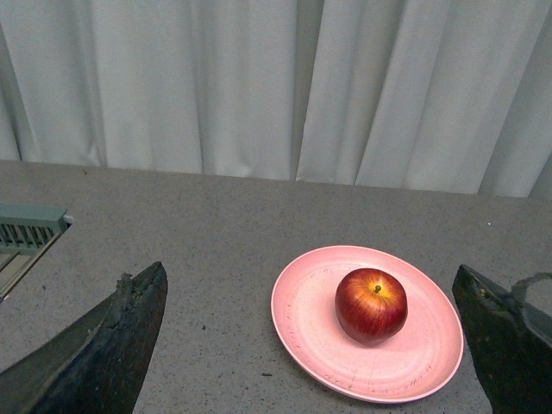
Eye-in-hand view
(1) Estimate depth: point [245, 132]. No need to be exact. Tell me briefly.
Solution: Point [245, 132] sits about 685 millimeters away.
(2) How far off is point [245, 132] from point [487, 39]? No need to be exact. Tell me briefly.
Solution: Around 450 millimeters, point to point.
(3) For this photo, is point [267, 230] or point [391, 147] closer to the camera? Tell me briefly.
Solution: Point [267, 230] is closer.
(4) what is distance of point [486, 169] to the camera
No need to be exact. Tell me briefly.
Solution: Estimated at 729 millimeters.
